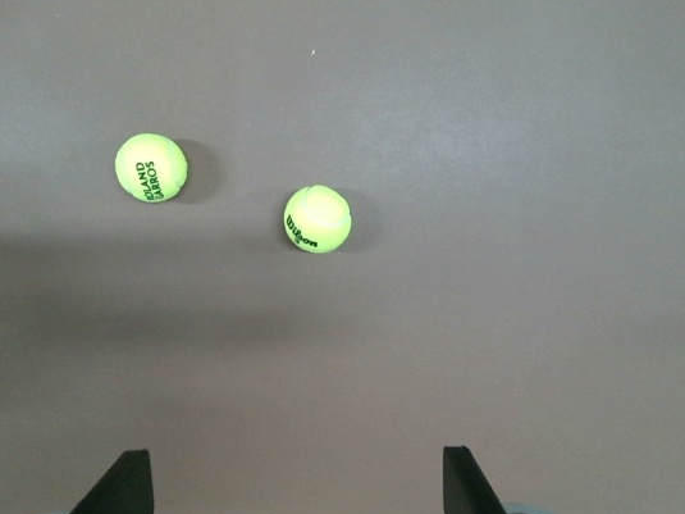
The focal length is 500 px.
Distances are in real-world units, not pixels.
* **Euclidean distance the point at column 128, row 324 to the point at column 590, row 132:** 544 mm
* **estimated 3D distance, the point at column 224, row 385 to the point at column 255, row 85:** 332 mm
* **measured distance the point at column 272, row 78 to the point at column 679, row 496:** 675 mm
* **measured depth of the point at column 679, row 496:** 589 mm
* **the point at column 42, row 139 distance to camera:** 523 mm
